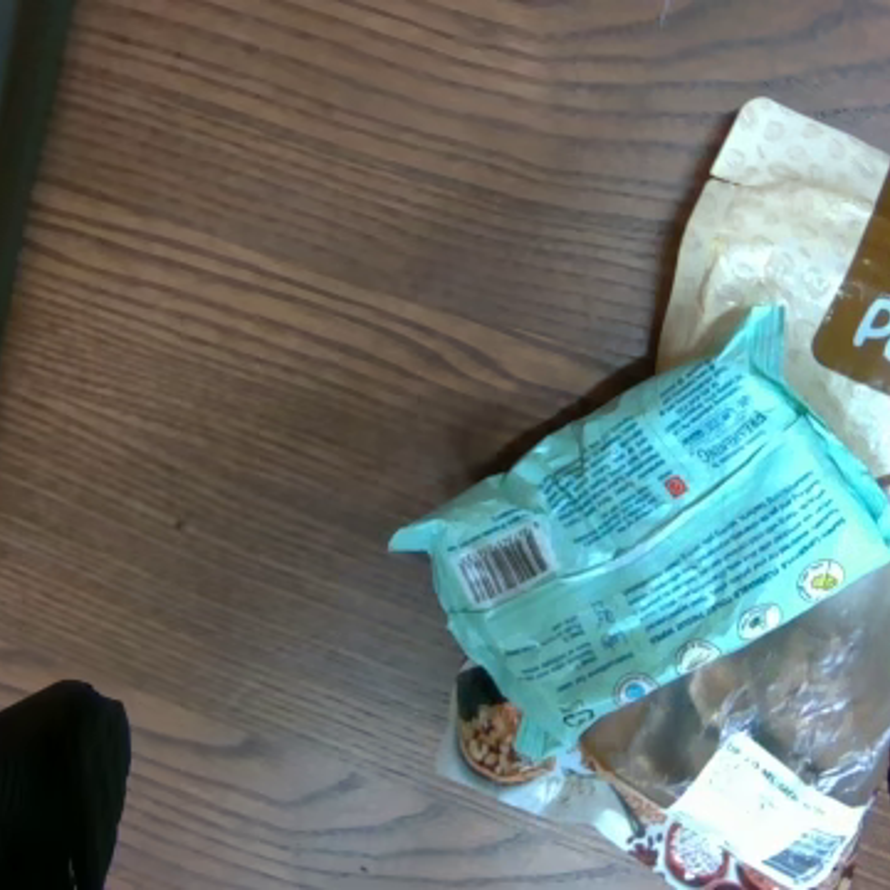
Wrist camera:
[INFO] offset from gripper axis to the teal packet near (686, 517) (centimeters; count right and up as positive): +5.0, -3.9
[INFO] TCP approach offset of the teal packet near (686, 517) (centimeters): 11.4
